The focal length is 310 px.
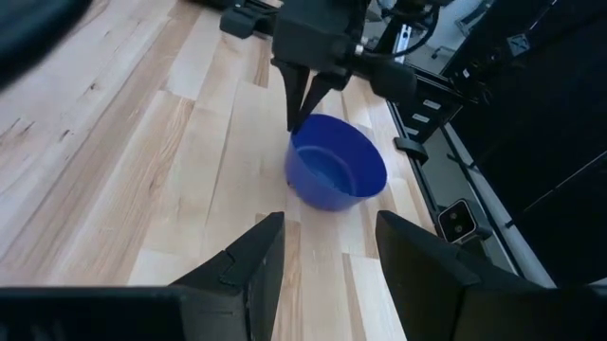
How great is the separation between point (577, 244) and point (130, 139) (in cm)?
236.1

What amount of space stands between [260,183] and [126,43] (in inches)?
10.81

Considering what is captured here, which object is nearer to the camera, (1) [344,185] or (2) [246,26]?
(2) [246,26]

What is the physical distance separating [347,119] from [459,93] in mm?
421

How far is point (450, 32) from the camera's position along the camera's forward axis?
4.18 m

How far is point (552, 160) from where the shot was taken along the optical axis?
2.02 m

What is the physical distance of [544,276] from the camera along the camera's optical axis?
187.4 cm

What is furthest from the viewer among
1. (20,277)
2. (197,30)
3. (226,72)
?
(197,30)

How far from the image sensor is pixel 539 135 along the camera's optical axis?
213.5 centimetres

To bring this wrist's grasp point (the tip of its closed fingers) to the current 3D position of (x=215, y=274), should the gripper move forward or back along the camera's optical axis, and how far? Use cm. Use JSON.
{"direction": "back", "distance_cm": 4.7}

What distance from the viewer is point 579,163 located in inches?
73.32

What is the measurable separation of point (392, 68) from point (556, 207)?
90.23 inches

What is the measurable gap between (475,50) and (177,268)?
341.4 cm

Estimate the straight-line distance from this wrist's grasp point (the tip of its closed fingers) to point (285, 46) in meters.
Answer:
0.16

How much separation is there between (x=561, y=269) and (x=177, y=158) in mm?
2353

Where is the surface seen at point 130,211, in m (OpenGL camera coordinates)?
(-0.146, -0.032, -0.254)

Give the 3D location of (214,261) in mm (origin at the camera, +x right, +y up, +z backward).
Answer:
(-20, -20, -68)

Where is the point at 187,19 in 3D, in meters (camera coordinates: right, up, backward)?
(-0.199, 0.260, -0.514)

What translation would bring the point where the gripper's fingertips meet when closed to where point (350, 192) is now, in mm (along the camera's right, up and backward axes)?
(45, -5, -268)

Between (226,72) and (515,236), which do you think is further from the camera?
(515,236)

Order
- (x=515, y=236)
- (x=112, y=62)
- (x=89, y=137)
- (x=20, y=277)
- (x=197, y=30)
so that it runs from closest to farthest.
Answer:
1. (x=20, y=277)
2. (x=89, y=137)
3. (x=112, y=62)
4. (x=197, y=30)
5. (x=515, y=236)

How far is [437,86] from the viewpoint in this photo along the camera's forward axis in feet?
2.38

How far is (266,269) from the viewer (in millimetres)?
74

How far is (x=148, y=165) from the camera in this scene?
0.29 m

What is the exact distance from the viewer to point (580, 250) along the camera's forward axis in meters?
1.77

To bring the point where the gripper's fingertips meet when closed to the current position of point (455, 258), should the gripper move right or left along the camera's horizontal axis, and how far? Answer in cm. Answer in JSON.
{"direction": "right", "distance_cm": 2.4}

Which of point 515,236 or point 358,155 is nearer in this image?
point 358,155
